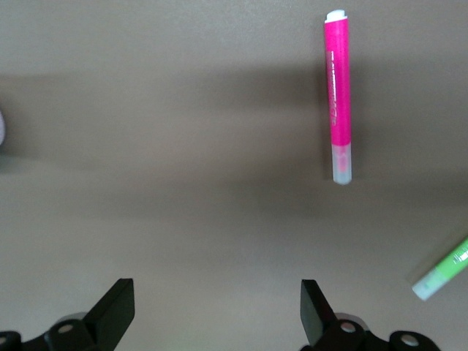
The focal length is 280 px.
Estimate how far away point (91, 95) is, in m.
0.25
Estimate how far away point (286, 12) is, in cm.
20.1
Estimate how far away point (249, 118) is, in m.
0.24
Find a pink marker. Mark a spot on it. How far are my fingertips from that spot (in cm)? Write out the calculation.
Where the fingertips would meet: at (218, 285), depth ≈ 16.4 cm
Pink marker: at (337, 45), depth ≈ 20.0 cm
Forward = object depth - fingertip depth = 20.0 - 16.4 = 3.6 cm
Right of the fingertips ≈ 8.2 cm
Down from the fingertips ≈ -15.7 cm
Straight-line distance = sqrt(forward^2 + right^2 + down^2) = sqrt(3.6^2 + 8.2^2 + (-15.7)^2) = 18.1 cm
